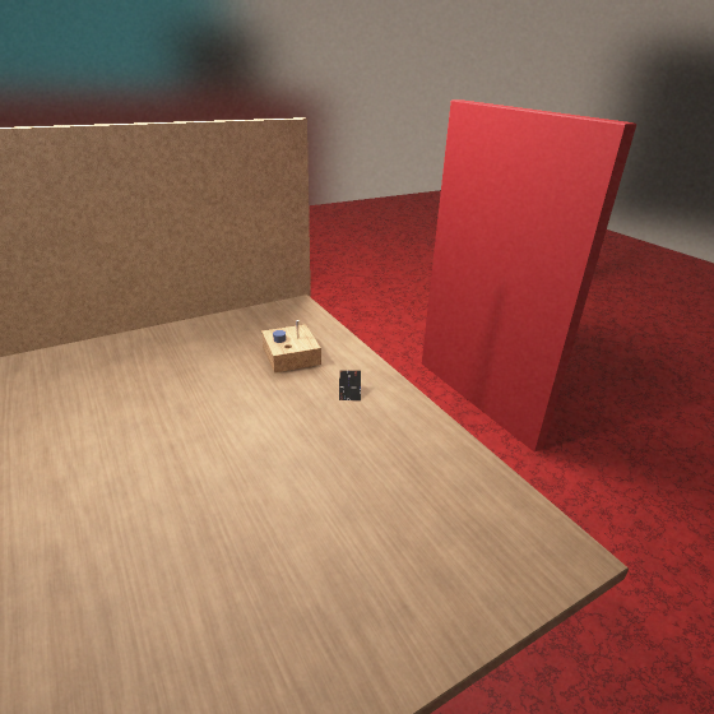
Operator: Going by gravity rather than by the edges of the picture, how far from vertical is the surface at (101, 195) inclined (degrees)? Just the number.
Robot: 0
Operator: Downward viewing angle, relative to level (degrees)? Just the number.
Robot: 31
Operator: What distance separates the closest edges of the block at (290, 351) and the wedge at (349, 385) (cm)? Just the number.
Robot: 11
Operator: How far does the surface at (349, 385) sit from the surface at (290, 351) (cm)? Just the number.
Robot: 18
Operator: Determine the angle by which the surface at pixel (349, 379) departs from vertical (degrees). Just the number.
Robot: 51
